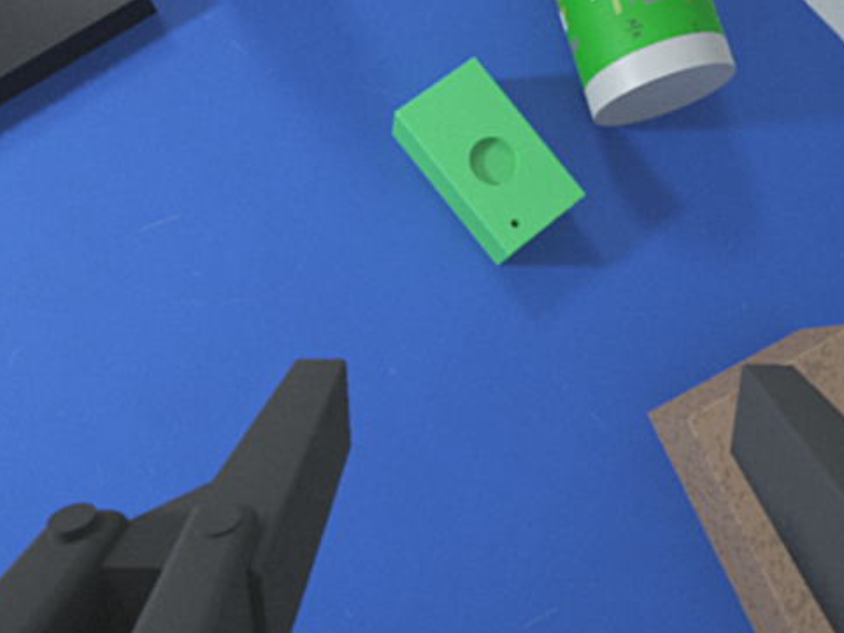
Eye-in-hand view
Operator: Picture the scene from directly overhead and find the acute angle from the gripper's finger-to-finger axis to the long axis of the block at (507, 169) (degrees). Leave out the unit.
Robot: 50
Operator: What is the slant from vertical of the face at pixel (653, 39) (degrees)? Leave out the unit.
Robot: 66
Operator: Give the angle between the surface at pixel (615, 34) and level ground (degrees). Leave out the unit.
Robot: 49
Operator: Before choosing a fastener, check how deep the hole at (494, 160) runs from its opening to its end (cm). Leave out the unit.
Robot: 0.4
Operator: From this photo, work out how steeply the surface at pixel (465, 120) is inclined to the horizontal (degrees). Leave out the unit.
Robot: 0
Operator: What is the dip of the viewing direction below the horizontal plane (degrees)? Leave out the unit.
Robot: 83
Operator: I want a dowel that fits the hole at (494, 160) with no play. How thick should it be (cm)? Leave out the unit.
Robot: 2.4
